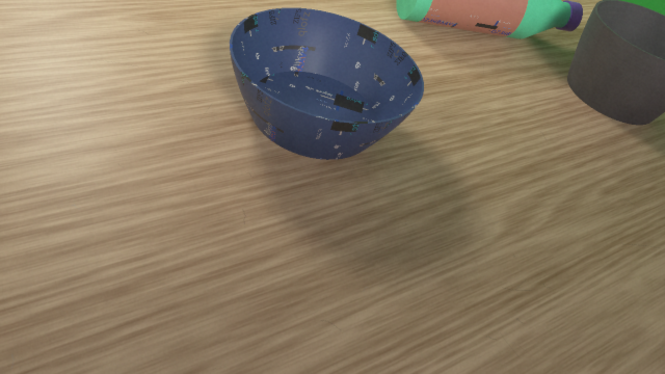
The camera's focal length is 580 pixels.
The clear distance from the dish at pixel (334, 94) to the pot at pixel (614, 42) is 20.3 cm.
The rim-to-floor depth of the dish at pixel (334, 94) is 4.3 cm.
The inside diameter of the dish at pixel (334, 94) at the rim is 13.1 cm.
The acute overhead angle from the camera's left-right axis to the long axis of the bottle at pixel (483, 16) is 8°.
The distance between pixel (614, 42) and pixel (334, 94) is 25.5 cm.
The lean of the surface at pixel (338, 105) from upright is 90°.
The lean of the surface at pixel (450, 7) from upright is 0°.
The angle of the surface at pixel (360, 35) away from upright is 17°.
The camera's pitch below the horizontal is 42°.
